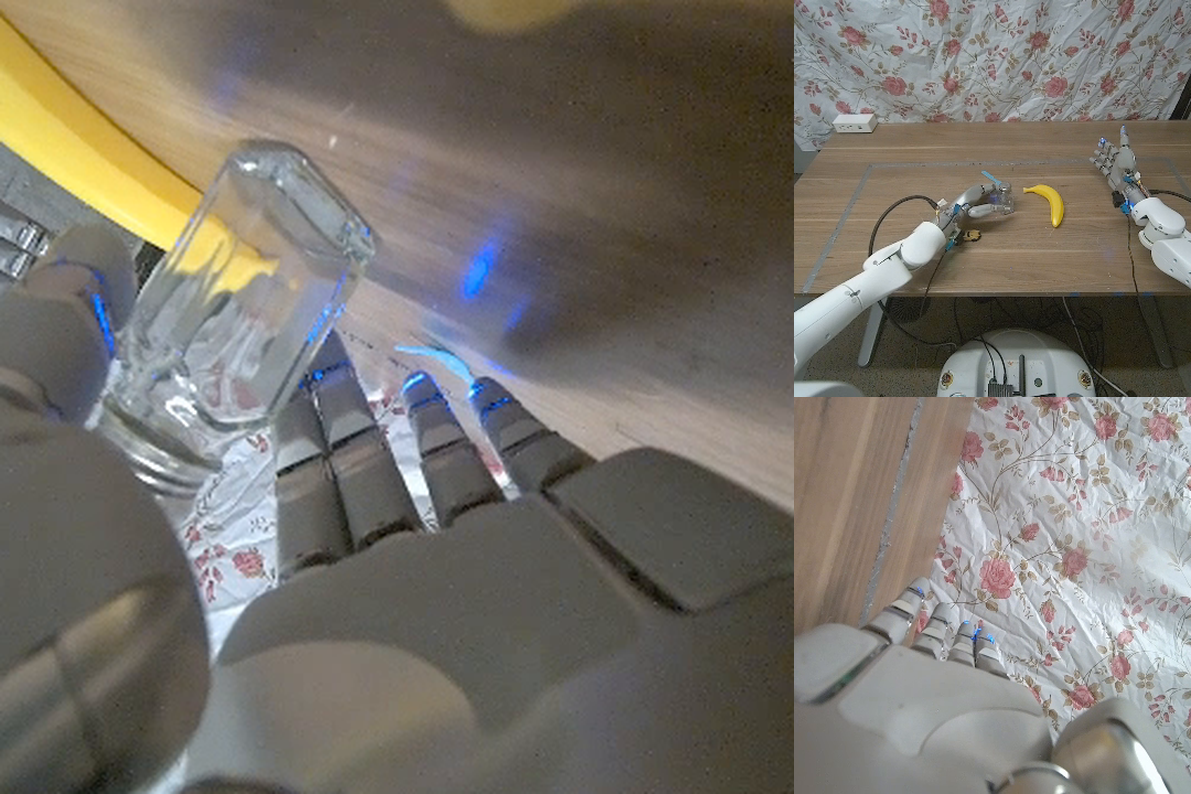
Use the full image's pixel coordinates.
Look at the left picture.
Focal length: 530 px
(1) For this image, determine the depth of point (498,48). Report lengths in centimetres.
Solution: It's roughly 6.7 centimetres from the lens.
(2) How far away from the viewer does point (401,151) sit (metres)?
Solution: I'd estimate 0.104 metres.
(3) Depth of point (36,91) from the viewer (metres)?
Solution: Around 0.197 metres.
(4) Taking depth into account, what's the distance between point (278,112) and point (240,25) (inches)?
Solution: Best guess: 0.9 inches.
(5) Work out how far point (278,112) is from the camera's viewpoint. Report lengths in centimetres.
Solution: I'd estimate 12.2 centimetres.
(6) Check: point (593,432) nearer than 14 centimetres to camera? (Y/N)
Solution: N
